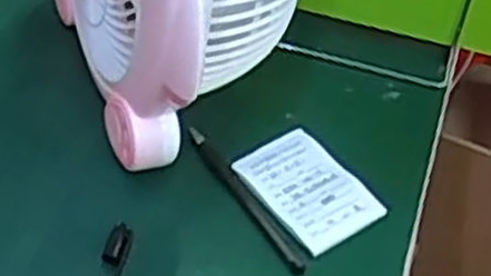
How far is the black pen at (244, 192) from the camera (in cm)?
61.6
